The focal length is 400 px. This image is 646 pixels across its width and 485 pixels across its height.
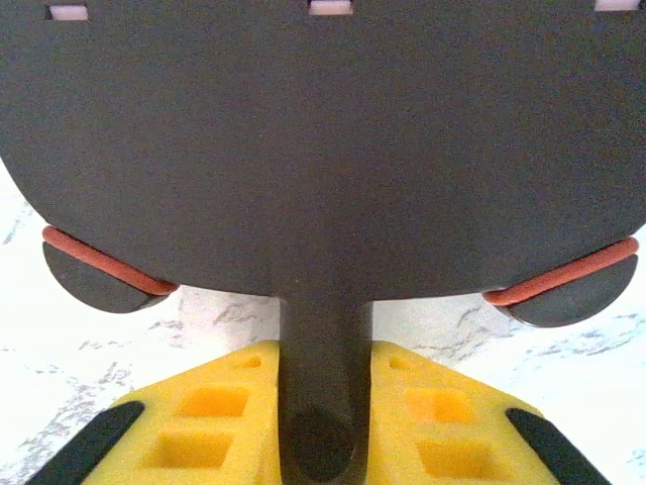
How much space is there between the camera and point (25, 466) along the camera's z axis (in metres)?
0.113

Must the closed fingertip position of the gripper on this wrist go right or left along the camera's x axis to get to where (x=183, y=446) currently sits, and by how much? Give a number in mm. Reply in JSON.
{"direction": "left", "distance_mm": 21}

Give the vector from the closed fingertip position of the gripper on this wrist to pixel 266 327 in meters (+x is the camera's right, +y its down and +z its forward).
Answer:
(-0.016, -0.006, 0.010)

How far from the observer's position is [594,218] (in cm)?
7.3

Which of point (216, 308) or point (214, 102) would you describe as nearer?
point (214, 102)

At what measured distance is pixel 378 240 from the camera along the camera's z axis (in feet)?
0.237

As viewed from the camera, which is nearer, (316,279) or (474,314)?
(316,279)

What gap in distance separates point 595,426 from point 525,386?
2.0cm

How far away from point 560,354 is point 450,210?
0.191 ft

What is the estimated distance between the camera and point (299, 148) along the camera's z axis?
68 mm

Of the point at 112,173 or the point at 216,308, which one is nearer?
the point at 112,173

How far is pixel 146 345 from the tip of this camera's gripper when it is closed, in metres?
0.051

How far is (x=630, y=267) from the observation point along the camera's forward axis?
0.077 meters

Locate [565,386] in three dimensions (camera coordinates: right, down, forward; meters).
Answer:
(0.062, 0.037, 0.099)

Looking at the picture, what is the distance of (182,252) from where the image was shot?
76mm

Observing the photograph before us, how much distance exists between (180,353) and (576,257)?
0.321 ft

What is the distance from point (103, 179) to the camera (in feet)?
0.245

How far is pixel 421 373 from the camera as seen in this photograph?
77mm

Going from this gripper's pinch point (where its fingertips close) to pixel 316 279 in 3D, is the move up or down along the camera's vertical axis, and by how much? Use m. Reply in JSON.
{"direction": "up", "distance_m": 0.022}

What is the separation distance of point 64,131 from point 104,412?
0.168ft

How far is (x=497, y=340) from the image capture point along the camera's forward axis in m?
0.100

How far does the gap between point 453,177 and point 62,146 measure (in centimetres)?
7.3

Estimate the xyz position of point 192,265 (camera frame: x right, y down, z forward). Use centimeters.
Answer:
(-2.5, 0.5, 7.7)

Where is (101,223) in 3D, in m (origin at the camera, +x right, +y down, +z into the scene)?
(-0.044, -0.003, 0.078)

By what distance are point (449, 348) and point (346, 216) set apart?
53 mm
